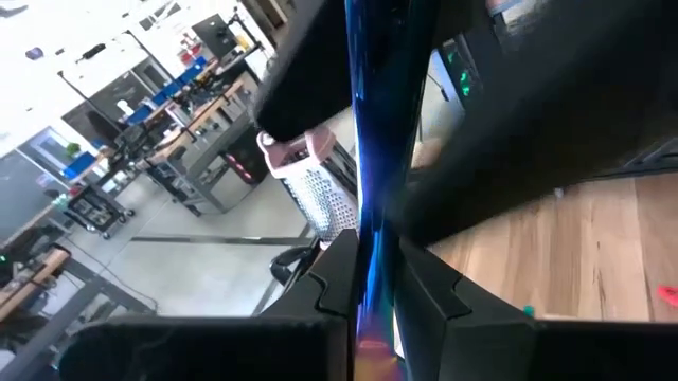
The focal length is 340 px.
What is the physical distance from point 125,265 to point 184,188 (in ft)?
4.539

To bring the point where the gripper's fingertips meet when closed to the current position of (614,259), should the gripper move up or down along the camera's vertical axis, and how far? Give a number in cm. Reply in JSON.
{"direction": "down", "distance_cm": 5.5}

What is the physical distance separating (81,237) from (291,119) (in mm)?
6059

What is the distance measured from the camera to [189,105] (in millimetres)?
3431

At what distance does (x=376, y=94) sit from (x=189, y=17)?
4.621 metres

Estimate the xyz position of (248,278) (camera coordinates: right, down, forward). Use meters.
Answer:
(-0.668, 0.618, 2.466)

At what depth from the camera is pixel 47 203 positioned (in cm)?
423.5

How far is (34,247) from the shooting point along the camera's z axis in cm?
250.8

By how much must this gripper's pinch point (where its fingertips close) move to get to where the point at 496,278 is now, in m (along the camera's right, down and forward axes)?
(0.189, 0.091, 0.330)

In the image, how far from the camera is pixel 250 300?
225.6cm

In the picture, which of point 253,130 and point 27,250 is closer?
point 27,250

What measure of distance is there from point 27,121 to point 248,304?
11.834ft

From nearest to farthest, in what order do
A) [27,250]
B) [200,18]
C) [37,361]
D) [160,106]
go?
[37,361] < [27,250] < [160,106] < [200,18]

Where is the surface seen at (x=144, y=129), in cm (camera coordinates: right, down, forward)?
(-189.2, -61.1, 327.8)

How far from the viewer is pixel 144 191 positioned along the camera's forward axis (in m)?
5.230

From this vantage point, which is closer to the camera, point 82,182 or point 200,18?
point 200,18

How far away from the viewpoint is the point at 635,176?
16.94 inches

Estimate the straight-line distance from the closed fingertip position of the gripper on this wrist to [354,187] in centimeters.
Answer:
46.7

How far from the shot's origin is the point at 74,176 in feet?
14.731

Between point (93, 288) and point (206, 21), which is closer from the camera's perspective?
point (93, 288)

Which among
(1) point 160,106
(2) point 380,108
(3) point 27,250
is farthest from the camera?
(1) point 160,106

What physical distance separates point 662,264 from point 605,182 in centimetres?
13.4

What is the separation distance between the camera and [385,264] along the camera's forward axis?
0.299ft

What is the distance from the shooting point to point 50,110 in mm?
3827

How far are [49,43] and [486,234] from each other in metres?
4.843

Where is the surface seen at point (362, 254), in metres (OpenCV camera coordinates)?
(0.006, 0.016, 0.092)

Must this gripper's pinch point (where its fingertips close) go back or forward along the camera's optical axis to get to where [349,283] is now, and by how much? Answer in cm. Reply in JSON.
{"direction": "back", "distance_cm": 3.7}
